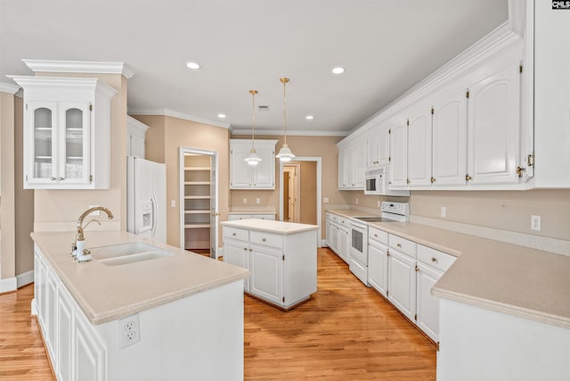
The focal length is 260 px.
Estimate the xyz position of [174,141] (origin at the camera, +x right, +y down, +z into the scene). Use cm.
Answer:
(-191, -84, 446)

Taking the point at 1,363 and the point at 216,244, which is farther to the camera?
the point at 216,244

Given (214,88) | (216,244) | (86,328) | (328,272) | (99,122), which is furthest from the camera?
(216,244)

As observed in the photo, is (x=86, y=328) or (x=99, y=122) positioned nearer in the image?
(x=86, y=328)

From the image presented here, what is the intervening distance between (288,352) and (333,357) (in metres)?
0.37

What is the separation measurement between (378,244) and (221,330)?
2389 mm

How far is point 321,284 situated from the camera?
146 inches

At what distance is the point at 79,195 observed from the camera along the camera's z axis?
109 inches

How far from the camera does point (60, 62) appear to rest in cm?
269

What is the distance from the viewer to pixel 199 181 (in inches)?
226

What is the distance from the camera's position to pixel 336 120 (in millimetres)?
5094

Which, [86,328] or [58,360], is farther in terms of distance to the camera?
[58,360]

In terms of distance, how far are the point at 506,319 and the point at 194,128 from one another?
15.7 feet

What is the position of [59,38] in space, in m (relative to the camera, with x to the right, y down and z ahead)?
(-2.03, -1.36, 2.33)

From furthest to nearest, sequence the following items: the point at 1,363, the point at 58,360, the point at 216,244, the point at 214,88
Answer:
the point at 216,244 > the point at 214,88 > the point at 1,363 > the point at 58,360

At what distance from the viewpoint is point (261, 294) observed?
3078 millimetres

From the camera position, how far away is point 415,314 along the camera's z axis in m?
2.46

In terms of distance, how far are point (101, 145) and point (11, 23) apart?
1.12 m

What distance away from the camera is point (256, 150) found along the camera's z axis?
5.52 meters

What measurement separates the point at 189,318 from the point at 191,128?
4.09m

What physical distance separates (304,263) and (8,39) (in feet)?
11.8

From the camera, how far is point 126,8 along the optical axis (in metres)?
1.93

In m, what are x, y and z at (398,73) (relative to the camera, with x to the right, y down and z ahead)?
(1.31, -1.34, 2.98)
